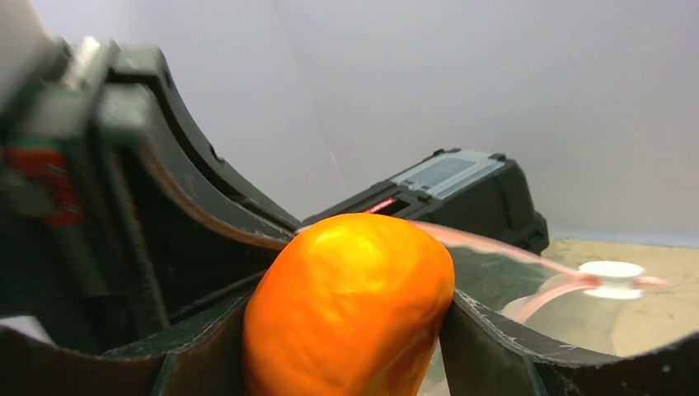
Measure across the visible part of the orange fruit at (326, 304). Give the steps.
True span ≈ 6.0 cm
Edge pixels: (247, 304), (449, 304)
Span in pixels = 449 - 247 = 202 px
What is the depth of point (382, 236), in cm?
10.4
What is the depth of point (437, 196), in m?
0.438
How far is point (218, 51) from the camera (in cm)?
73.9
